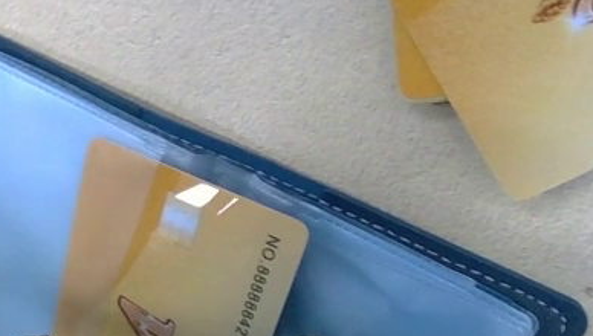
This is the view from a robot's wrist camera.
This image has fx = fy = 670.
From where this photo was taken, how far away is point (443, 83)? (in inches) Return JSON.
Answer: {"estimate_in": 5.0}
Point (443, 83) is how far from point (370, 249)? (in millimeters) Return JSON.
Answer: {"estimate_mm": 37}
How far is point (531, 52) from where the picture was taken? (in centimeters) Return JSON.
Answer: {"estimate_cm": 12.2}
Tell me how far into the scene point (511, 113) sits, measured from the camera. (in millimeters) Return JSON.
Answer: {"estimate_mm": 125}
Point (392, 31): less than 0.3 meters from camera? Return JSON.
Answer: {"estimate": true}
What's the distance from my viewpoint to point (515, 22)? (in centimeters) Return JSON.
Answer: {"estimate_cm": 12.2}
